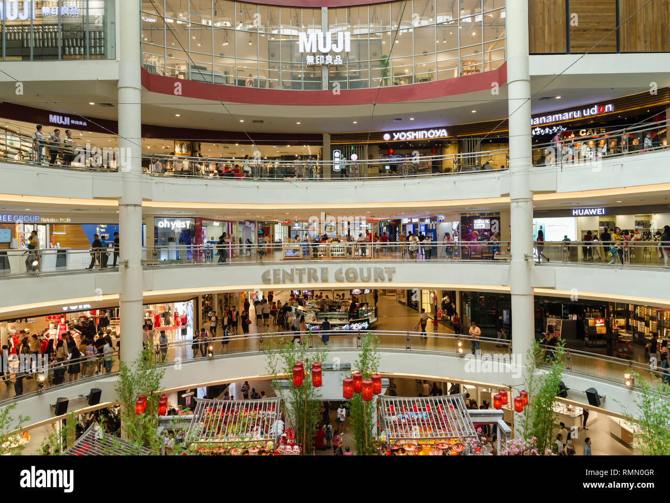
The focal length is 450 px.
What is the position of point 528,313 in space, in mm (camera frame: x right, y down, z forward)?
(7605, 2455, 17760)

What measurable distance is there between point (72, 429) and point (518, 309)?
15.9 metres

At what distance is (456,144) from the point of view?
87.3 feet

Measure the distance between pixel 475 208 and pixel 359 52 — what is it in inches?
399

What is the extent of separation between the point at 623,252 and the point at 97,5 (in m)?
21.9

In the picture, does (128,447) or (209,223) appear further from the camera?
(209,223)

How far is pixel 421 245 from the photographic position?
796 inches

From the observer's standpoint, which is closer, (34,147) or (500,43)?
(34,147)

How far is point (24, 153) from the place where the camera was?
1539 cm

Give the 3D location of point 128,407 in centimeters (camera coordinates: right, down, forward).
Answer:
(-677, 512, 1488)

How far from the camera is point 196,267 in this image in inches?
758

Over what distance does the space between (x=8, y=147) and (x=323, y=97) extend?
518 inches

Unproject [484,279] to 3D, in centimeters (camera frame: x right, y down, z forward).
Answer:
(629, 115, 1895)

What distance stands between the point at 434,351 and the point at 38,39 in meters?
20.4

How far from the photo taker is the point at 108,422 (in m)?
18.1

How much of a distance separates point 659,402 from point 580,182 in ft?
25.8

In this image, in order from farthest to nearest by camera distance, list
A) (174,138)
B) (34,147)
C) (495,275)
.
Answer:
(174,138) → (495,275) → (34,147)

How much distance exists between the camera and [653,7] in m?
18.3

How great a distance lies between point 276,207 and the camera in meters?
20.8

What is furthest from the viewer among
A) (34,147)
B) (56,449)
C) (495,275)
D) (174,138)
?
(174,138)

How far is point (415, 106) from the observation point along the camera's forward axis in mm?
22185

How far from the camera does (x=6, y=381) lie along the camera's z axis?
14.2 metres

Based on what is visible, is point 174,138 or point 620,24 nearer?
point 620,24
